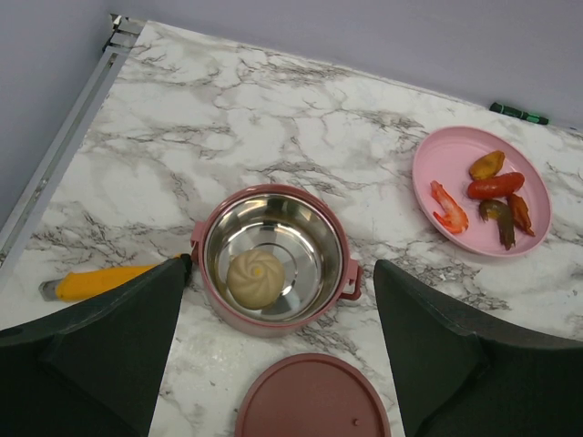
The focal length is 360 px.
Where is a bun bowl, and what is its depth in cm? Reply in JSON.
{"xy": [273, 328], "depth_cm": 31.5}
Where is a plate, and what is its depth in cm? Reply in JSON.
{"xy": [437, 159], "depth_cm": 50.4}
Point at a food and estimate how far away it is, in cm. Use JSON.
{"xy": [495, 185], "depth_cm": 47.3}
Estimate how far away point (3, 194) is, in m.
0.390
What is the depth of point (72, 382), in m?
0.074
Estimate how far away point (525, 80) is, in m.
0.537
